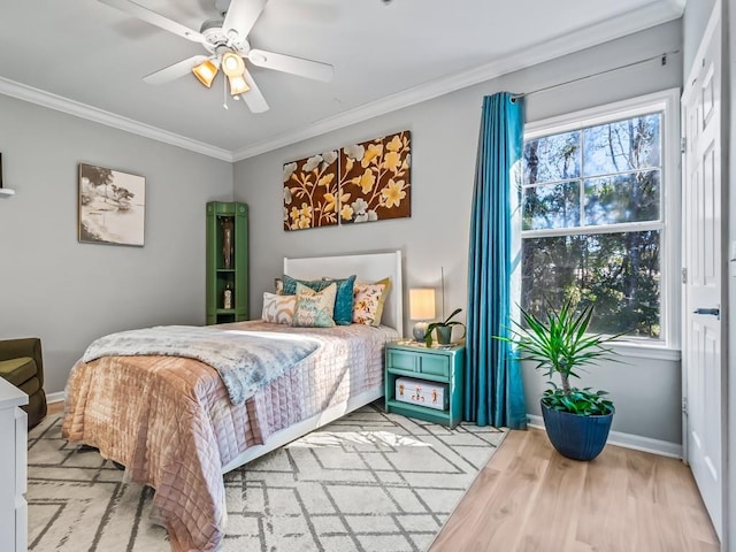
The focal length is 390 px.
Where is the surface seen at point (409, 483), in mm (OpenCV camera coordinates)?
(217, 1074, 1996)

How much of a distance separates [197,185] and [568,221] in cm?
388

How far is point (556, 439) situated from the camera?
7.43 ft

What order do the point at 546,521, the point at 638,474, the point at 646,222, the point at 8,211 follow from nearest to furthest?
the point at 546,521, the point at 638,474, the point at 646,222, the point at 8,211

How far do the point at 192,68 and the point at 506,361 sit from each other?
278 cm

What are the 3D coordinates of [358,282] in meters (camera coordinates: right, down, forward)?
(-0.09, 0.06, 3.59)

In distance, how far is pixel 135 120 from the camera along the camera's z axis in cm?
380

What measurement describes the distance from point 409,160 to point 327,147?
105 cm

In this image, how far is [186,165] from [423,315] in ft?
10.6

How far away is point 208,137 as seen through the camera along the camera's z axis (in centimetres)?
429

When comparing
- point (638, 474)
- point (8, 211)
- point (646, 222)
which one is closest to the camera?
point (638, 474)

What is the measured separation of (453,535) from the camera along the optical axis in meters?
1.60

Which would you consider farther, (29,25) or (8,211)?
(8,211)

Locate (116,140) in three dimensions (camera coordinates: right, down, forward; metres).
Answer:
(-2.46, -1.32, 3.78)

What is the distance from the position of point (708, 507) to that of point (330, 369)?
197 cm

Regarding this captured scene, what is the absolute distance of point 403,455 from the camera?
7.56ft

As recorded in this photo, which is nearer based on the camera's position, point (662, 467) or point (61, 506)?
point (61, 506)

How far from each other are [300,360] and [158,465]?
0.84 metres

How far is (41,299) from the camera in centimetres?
328

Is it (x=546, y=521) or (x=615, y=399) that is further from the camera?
(x=615, y=399)

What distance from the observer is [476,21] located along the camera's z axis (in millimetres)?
2424

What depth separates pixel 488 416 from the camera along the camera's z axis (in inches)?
109

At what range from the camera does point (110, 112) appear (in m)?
3.63
